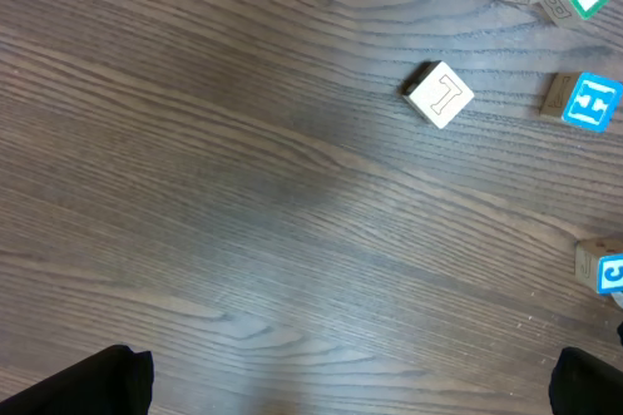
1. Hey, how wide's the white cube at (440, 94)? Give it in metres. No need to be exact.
0.03
